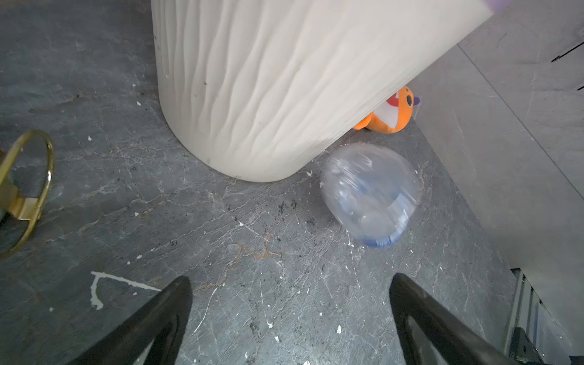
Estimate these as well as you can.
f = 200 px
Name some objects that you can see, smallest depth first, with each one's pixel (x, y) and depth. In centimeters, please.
white trash can: [255, 90], 13.7 cm
orange plush toy: [394, 114], 38.6 cm

